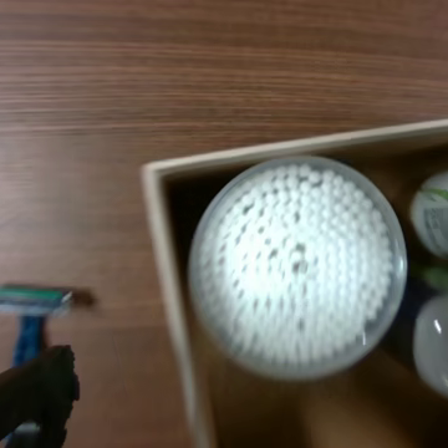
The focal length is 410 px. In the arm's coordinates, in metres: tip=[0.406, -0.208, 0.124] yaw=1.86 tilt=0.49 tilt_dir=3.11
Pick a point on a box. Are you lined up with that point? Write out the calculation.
Box: at (364, 408)
Going straight down, the gripper lands at: (246, 321)
Gap right in the image ≈ 0.081 m
Gap up in the image ≈ -0.074 m
Image right, in the arm's axes = (cos(yaw), sin(yaw)) = (cos(1.86), sin(1.86)) = (-0.285, 0.958)
Image up, in the arm's axes = (-sin(yaw), cos(yaw)) = (-0.958, -0.285)
Move = gap right · image right + gap up · image up = 0.081 · (-0.285, 0.958) + (-0.074) · (-0.958, -0.285) = (0.048, 0.099) m
New position = tip + move = (0.406, -0.208) + (0.048, 0.099) = (0.454, -0.109) m
Length of the move = √(0.048² + 0.099²) = 0.110 m
Lined up (within 0.02 m)? 0.110 ≥ 0.02, so no
